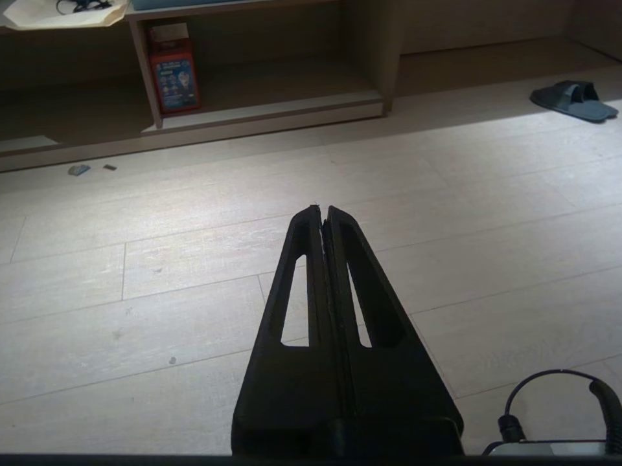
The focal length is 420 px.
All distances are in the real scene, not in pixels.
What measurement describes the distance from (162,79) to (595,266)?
1332mm

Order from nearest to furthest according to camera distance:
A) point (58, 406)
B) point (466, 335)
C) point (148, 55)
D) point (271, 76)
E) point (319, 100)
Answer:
point (58, 406)
point (466, 335)
point (148, 55)
point (319, 100)
point (271, 76)

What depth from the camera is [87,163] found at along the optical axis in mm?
1327

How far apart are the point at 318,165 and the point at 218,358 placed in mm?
719

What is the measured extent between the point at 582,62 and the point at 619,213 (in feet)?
3.57

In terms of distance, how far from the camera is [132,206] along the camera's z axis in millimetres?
1172

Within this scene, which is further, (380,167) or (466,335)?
(380,167)

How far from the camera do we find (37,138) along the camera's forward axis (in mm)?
1304

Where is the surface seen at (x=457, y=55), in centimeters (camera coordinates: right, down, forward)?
(67.7, -82.5, 199.8)

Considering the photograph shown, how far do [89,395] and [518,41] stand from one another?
232.9 centimetres

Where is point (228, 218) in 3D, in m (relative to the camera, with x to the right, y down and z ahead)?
(-0.226, -0.041, 1.144)

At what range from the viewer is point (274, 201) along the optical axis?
47.26 inches

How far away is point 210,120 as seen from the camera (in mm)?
1396

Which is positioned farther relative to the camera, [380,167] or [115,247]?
[380,167]

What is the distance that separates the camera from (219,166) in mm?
1326

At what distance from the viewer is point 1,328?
870mm

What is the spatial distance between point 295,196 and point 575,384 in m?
0.78

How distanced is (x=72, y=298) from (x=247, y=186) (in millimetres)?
560

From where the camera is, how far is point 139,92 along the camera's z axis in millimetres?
1534

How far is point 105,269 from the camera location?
99.7 cm

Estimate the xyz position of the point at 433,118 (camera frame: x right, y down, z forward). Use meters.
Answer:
(0.445, -0.421, 1.573)

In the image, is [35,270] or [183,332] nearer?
[183,332]

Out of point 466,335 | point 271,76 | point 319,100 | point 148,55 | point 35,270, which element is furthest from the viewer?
point 271,76
